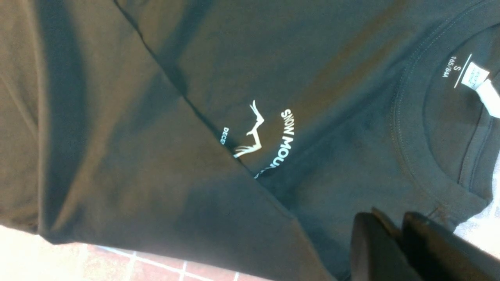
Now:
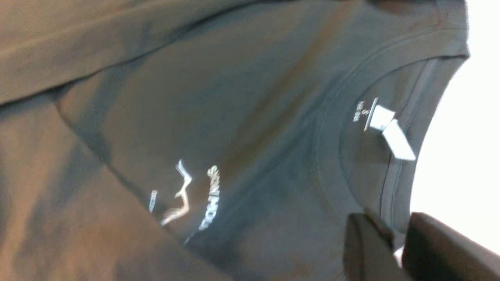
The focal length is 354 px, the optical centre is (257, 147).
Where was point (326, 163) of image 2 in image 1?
[407, 118]
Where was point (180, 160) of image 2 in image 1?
[254, 101]
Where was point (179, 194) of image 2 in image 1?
[251, 133]
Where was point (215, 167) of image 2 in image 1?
[288, 110]
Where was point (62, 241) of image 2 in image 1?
[137, 164]
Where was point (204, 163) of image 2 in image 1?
[278, 105]
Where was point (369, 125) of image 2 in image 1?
[460, 82]
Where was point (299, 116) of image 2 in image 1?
[385, 66]
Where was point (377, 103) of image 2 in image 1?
[471, 60]
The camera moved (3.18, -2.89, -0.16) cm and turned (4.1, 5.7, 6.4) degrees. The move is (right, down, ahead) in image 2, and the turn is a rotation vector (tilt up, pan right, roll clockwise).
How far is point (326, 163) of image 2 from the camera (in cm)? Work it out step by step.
Match in image 1: (407, 118)
Lens distortion: small
With the camera's turn undone = (407, 118) rotated by (-4.1, -5.7, -6.4) degrees = (364, 130)
Disparity in x = 364 - 326 = 38 px
Pixels from centre = 364 - 257 = 107 px
Depth = (focal length * move right - pixels from centre * move ahead) / disparity = (354 * 3.18 - 107 * (-0.16)) / 38 = (1125.72 - (-17.12)) / 38 = 1142.84 / 38 = 30.1 cm
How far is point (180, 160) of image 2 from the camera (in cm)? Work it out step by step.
Match in image 1: (254, 101)
Lens distortion: small
With the camera's turn undone = (254, 101) rotated by (-4.1, -5.7, -6.4) degrees = (215, 129)
Disparity in x = 215 - 180 = 35 px
Pixels from centre = 215 - 257 = -42 px
Depth = (focal length * move right - pixels from centre * move ahead) / disparity = (354 * 3.18 - (-42) * (-0.16)) / 35 = (1125.72 - 6.72) / 35 = 1119 / 35 = 32.0 cm
